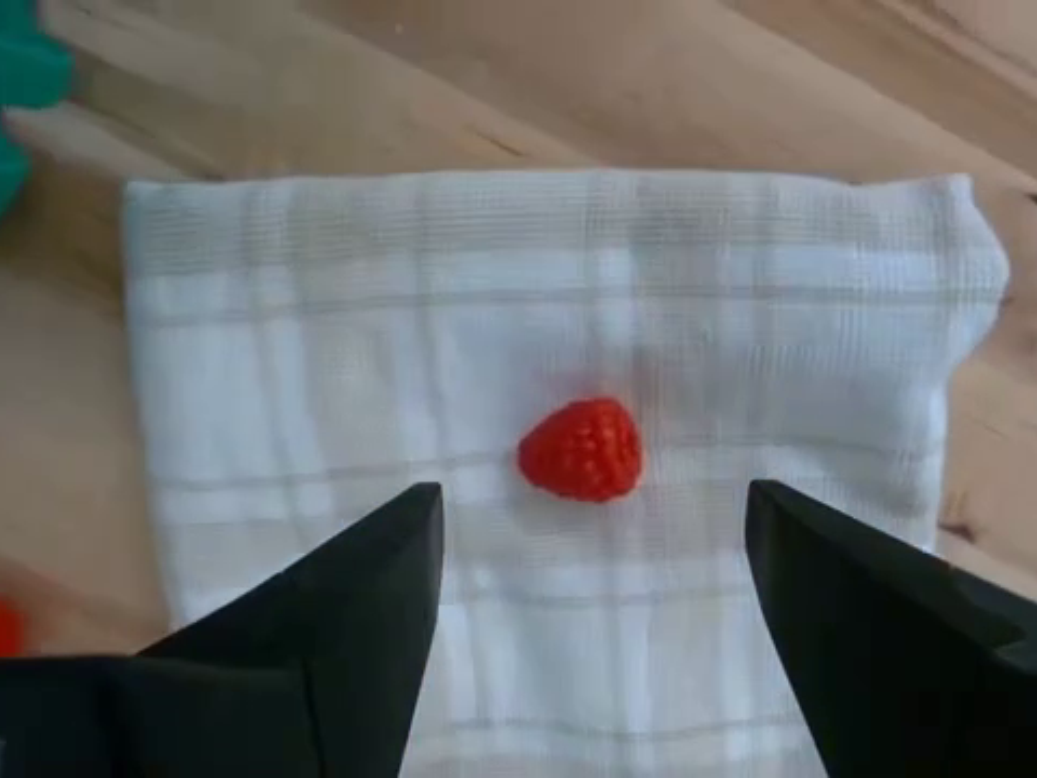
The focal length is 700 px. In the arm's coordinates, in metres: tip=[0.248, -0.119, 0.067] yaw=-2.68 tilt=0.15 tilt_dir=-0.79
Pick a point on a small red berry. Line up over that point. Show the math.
Small red berry: at (582, 450)
Going straight down, the gripper lands at: (596, 429)
Offset right in the image ~ -0.003 m
Offset up in the image ~ -0.005 m
Image right, in the arm's axes = (cos(yaw), sin(yaw)) = (cos(-2.68), sin(-2.68)) = (-0.895, -0.445)
Image up, in the arm's axes = (-sin(yaw), cos(yaw)) = (0.445, -0.895)
Move = offset right * image right + offset up * image up = -0.003 * (-0.895, -0.445) + (-0.005) * (0.445, -0.895) = (0.000, 0.006) m
New position = tip + move = (0.248, -0.119) + (0.000, 0.006) = (0.248, -0.113) m
Length of the move = sqrt(0.000**2 + 0.006**2) = 0.006 m
Lined up to begin with (within 0.02 m)? 0.006 < 0.02, so yes
